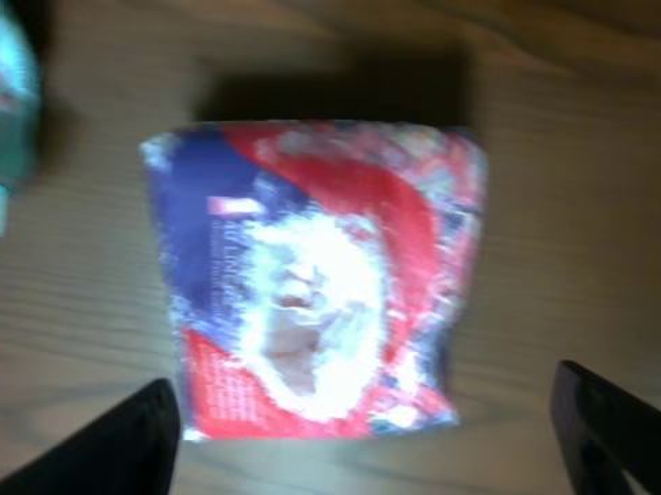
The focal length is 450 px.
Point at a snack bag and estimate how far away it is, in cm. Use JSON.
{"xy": [318, 219], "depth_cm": 15.4}
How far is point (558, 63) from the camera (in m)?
0.20
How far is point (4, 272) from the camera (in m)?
0.22
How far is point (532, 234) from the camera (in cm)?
22.1
